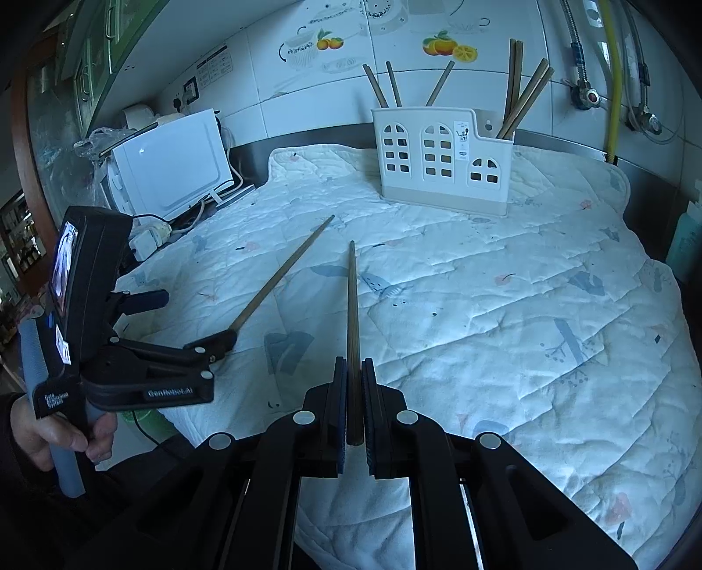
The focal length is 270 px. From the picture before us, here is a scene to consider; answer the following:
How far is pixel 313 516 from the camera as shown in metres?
0.102

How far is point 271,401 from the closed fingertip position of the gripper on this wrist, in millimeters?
65

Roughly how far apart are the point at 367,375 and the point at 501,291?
155 millimetres

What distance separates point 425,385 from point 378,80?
0.535m

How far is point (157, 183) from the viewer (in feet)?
1.533

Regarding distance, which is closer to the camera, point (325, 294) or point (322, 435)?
point (322, 435)

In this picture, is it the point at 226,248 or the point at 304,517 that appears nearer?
the point at 304,517

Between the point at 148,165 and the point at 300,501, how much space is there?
0.672 meters

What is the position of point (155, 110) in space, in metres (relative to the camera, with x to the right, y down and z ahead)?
(-0.778, -0.752, 0.667)

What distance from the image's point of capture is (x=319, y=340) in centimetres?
19.2

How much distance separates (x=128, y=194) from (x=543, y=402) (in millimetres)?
730

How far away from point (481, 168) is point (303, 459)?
34.7cm

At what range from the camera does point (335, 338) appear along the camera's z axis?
19.1cm

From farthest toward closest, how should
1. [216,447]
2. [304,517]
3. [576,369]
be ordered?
[576,369] → [304,517] → [216,447]

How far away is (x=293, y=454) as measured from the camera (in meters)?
0.064

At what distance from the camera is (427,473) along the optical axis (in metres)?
0.055

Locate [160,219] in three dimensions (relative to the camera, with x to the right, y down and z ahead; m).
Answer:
(-0.414, -0.173, 0.465)

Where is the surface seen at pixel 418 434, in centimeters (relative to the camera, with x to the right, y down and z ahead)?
(2.0, 4.0, 7.0)

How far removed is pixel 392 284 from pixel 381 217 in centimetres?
14.3

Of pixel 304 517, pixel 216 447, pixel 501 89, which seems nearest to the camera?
pixel 216 447

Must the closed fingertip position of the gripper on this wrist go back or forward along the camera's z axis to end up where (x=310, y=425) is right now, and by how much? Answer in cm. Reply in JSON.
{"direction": "back", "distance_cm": 5.4}

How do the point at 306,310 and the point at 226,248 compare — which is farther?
the point at 226,248

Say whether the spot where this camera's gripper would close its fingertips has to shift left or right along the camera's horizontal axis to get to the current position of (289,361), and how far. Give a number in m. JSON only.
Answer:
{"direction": "left", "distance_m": 0.043}

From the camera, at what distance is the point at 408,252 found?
264 mm

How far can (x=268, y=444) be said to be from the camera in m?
0.065

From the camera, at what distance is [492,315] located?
18.3 centimetres

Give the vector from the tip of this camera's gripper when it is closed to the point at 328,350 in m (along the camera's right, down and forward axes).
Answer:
(-0.016, -0.001, 0.055)
